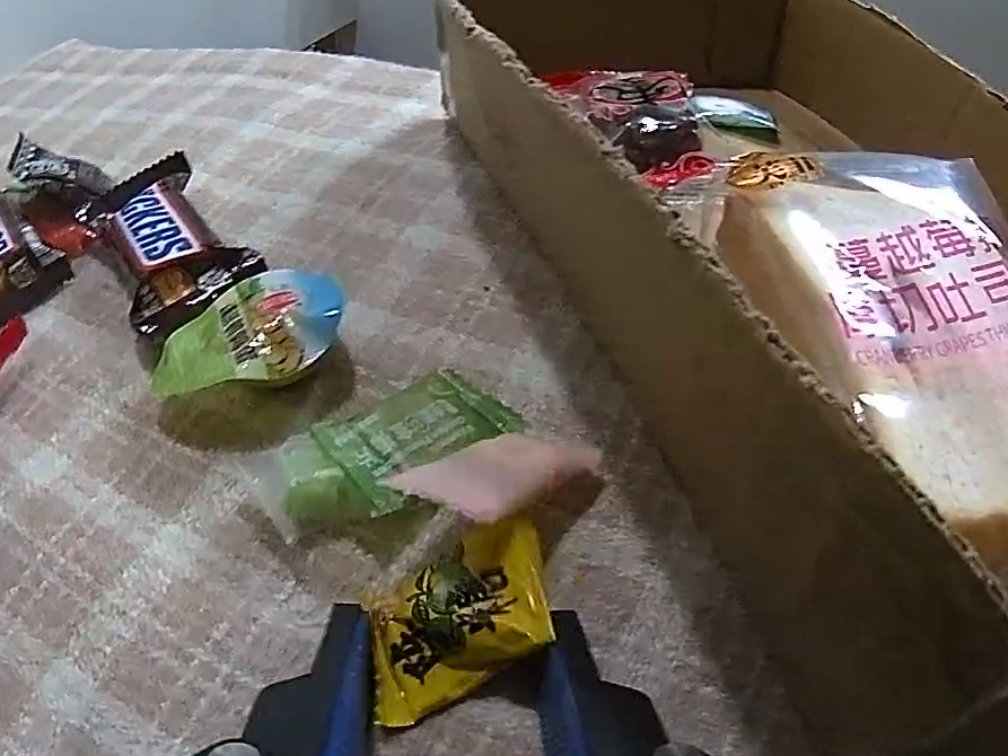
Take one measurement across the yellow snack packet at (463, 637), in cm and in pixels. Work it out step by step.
Real size: about 2.3 cm
Opposite edges: (421, 570), (488, 677)
Size in pixels = sqrt((488 - 421)^2 + (677 - 570)^2) = 126 px
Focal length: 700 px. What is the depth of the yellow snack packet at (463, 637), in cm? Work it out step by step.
Depth = focal length * real size / size in pixels = 700 * 2.3 / 126 = 12.8 cm
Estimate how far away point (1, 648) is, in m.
0.12
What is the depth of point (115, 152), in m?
0.25
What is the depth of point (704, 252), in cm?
9.5
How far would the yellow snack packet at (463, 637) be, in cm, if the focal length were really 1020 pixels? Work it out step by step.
Depth = focal length * real size / size in pixels = 1020 * 2.3 / 126 = 18.6 cm
